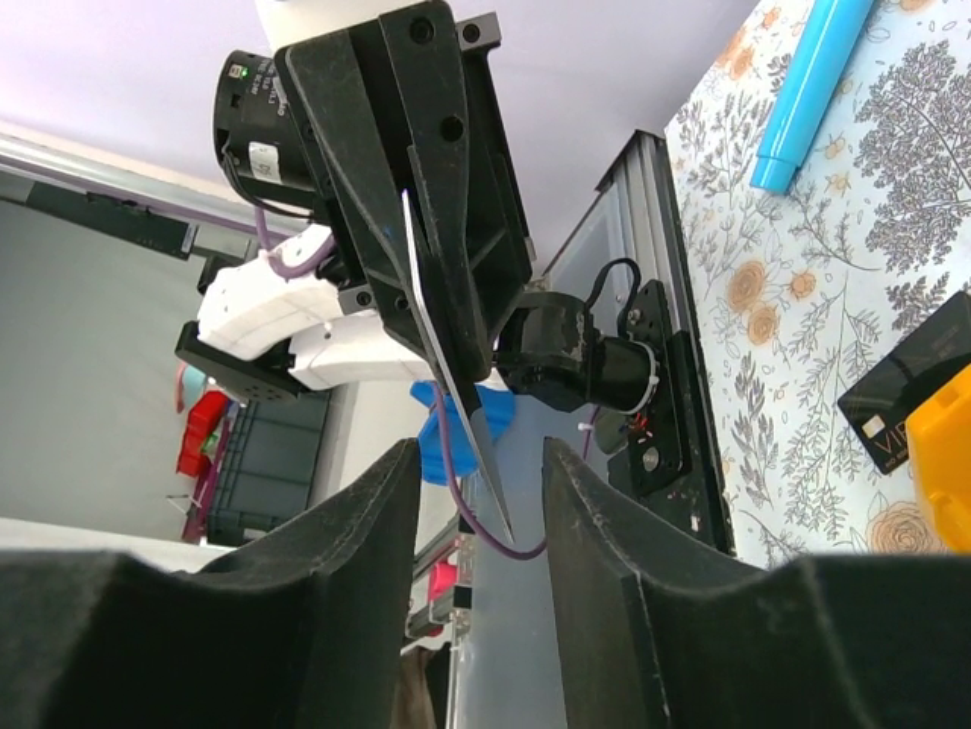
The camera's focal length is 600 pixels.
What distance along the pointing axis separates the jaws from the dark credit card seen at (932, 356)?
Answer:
The dark credit card seen at (932, 356) is 0.116 m ahead.
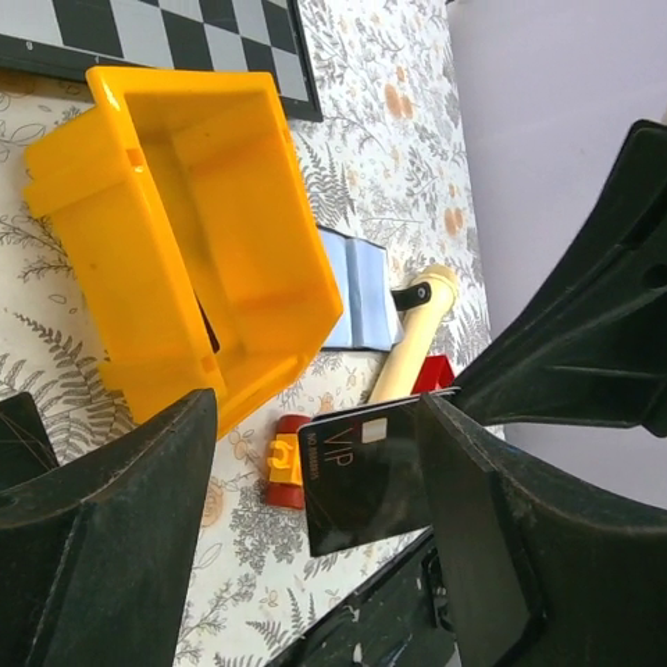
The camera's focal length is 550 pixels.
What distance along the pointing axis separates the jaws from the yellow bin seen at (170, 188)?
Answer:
The yellow bin seen at (170, 188) is 0.193 m ahead.
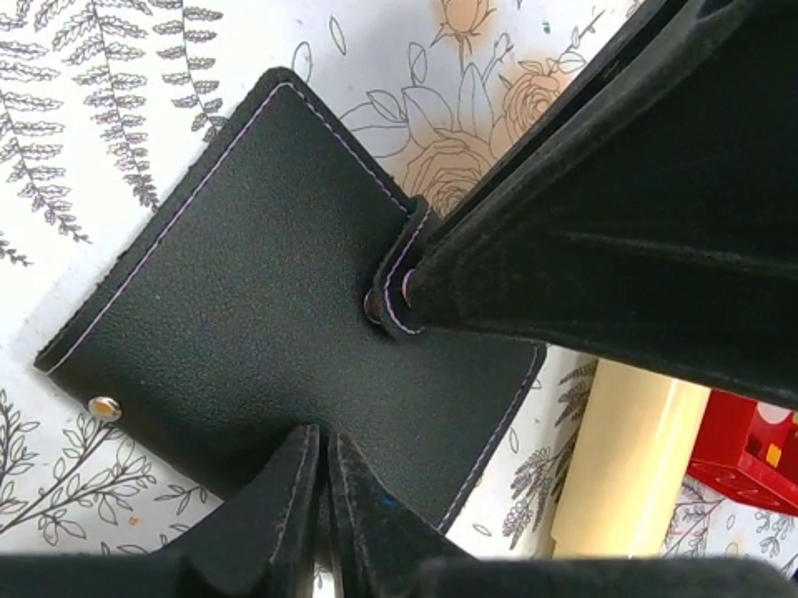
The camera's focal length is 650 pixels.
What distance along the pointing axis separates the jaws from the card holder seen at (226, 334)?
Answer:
The card holder seen at (226, 334) is 0.012 m ahead.
